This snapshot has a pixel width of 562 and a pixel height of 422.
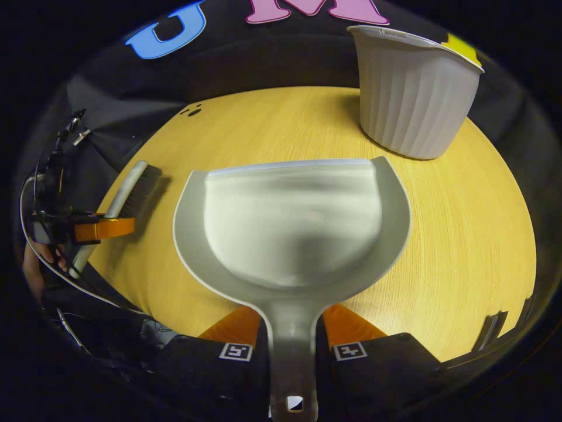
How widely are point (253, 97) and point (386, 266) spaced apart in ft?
1.80

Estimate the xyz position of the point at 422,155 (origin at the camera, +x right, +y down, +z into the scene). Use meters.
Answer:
(0.216, -0.101, 0.216)

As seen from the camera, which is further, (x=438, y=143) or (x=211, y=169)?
(x=211, y=169)

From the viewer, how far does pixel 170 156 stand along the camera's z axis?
36.0 centimetres

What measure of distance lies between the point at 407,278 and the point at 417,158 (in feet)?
0.68

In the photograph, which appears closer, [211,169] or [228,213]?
[228,213]

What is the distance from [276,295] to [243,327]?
0.125 feet

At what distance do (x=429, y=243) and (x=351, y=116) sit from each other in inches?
11.80

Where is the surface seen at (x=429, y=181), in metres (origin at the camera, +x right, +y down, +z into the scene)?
(0.218, -0.051, 0.208)

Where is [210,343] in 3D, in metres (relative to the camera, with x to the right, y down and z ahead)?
(-0.034, 0.069, 0.061)

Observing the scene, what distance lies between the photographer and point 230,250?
15.4 centimetres

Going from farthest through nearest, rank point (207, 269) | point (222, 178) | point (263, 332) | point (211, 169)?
point (211, 169) > point (222, 178) > point (207, 269) > point (263, 332)

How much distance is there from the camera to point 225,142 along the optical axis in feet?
1.09

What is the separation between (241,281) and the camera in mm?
135

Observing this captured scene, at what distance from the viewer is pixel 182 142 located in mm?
379

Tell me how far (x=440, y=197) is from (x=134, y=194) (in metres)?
0.44

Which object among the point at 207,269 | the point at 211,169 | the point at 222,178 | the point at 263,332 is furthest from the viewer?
the point at 211,169

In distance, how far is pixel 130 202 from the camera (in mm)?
207

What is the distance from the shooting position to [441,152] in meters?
0.20

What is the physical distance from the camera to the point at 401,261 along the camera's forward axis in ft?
0.55

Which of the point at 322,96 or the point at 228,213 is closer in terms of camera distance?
the point at 228,213

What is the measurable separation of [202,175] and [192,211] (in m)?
0.05

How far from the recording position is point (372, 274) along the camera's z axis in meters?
0.11
